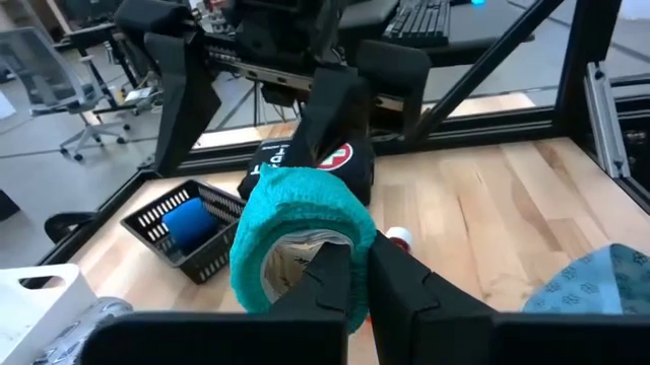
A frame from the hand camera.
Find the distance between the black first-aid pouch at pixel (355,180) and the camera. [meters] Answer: About 0.409 meters.
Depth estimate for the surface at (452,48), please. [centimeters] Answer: 74.4 centimeters or so.
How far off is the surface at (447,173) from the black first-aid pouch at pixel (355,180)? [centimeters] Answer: Around 14.1 centimeters.
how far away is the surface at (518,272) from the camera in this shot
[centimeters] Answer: Estimated at 31.1 centimeters.
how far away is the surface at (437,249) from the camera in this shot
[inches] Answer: Looks like 13.9 inches.
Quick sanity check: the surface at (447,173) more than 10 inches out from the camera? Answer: Yes.
